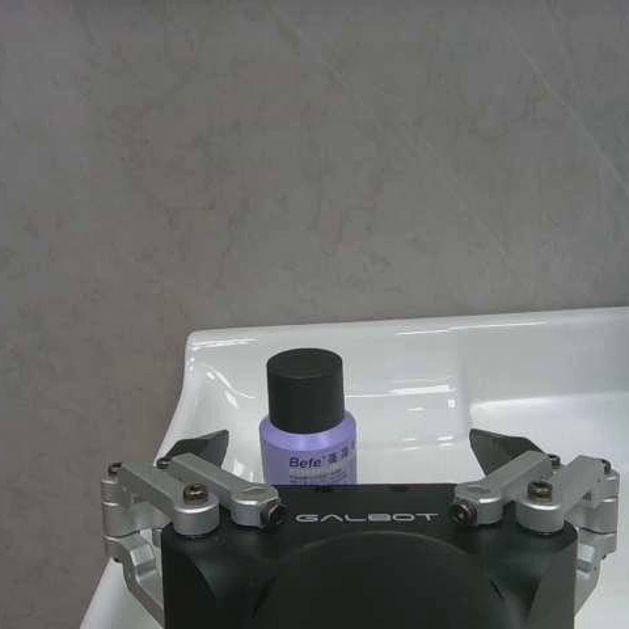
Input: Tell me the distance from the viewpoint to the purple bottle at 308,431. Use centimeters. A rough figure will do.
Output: 22 cm
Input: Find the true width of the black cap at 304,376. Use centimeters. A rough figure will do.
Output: 3 cm
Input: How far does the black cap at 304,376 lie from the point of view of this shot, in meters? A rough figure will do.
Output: 0.22 m
